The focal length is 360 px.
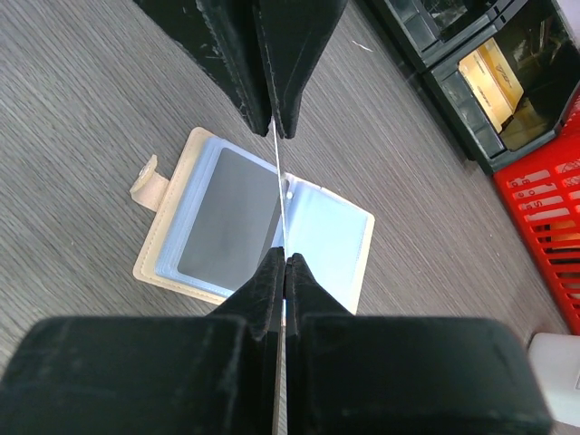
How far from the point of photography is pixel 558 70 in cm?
39.5

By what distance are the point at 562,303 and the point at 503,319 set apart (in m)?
0.103

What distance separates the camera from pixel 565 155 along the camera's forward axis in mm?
315

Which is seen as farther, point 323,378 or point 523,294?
point 523,294

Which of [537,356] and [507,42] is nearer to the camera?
[537,356]

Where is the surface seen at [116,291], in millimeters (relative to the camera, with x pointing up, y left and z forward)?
(-41, 97, 196)

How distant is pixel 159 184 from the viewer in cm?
21.5

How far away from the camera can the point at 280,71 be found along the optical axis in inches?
4.15

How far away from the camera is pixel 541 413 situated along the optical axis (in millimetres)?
29

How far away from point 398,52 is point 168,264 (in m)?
0.299

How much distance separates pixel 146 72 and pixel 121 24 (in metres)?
0.034

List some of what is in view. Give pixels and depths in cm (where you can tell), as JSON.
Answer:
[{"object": "grey card", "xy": [227, 217], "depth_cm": 22.4}, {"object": "black three-compartment tray", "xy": [480, 82], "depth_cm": 38.2}, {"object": "thin credit card", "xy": [281, 196]}]

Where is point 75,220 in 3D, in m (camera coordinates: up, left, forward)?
(-0.002, 0.118, 0.193)

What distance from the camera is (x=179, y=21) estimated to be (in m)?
0.095

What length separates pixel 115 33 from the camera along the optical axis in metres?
0.221

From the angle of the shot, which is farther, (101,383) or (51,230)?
(51,230)

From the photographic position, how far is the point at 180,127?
23.1cm

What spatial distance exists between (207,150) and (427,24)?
230mm
